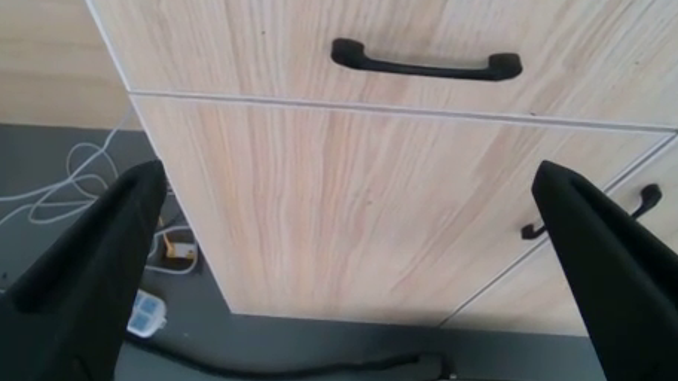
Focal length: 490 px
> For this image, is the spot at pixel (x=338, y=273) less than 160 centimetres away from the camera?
Yes
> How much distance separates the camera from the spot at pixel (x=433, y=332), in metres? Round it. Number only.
1.01
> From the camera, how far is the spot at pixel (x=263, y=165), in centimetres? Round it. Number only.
47
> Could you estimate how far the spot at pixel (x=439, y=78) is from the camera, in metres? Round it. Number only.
0.33
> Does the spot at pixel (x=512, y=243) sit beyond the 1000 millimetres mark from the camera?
No
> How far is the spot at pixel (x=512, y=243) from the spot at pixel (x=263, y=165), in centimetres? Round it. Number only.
33
